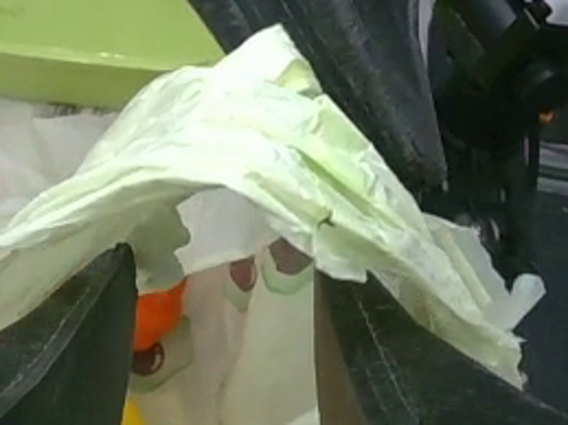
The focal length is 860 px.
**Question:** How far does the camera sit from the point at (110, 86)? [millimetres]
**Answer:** 529

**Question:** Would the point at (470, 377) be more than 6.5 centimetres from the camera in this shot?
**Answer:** Yes.

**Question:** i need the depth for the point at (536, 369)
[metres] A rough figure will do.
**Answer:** 0.52

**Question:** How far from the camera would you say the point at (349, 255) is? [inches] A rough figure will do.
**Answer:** 5

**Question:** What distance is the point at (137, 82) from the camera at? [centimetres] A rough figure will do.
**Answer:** 52

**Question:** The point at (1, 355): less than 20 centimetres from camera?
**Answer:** Yes.

